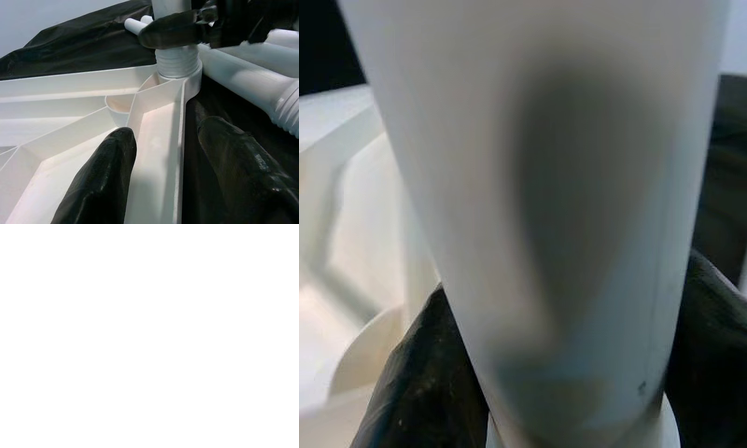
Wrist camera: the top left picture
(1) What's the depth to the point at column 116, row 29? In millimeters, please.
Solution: 419 mm
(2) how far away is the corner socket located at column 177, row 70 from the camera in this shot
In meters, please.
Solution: 0.217 m
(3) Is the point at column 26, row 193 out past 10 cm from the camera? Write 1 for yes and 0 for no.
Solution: 1
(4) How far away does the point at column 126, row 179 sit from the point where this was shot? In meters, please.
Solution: 0.077 m
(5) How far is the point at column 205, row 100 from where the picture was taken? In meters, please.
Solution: 0.222 m
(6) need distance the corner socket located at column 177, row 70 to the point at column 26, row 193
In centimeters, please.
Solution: 20.7 cm
